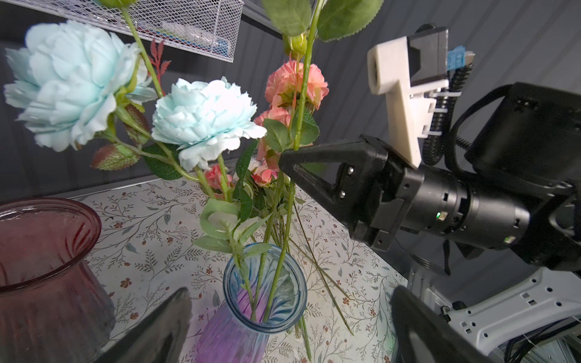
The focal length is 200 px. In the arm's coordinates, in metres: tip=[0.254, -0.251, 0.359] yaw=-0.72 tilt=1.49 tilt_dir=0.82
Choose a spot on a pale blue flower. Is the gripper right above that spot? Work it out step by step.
Pale blue flower: at (202, 116)
Going straight down, the gripper lands: below the image
Error right in the image ≈ -0.071 m
Error up in the image ≈ 0.080 m
Image right, in the arm's axes = (cos(yaw), sin(yaw)) = (cos(-0.72), sin(-0.72)) = (0.752, -0.659)
Image up, in the arm's axes = (-sin(yaw), cos(yaw)) = (0.659, 0.752)
Move = error right × image right + error up × image up = -0.071 × (0.752, -0.659) + 0.080 × (0.659, 0.752) = (-0.001, 0.107) m
Target = tip + move = (0.254, -0.251) + (-0.001, 0.107) = (0.253, -0.144) m
Length of the move = √((-0.001)² + 0.107²) = 0.107 m
Lined up (within 0.02 m)? 0.107 ≥ 0.02, so no
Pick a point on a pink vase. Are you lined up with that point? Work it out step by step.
Pink vase: at (57, 309)
Going straight down, the gripper lands: below the image
Error right in the image ≈ -0.182 m
Error up in the image ≈ 0.065 m
Image right, in the arm's axes = (cos(yaw), sin(yaw)) = (cos(-0.72), sin(-0.72)) = (0.752, -0.659)
Image up, in the arm's axes = (-sin(yaw), cos(yaw)) = (0.659, 0.752)
Move = error right × image right + error up × image up = -0.182 × (0.752, -0.659) + 0.065 × (0.659, 0.752) = (-0.094, 0.169) m
Target = tip + move = (0.254, -0.251) + (-0.094, 0.169) = (0.160, -0.082) m
Length of the move = √((-0.094)² + 0.169²) = 0.193 m
Lined up (within 0.02 m)? 0.193 ≥ 0.02, so no
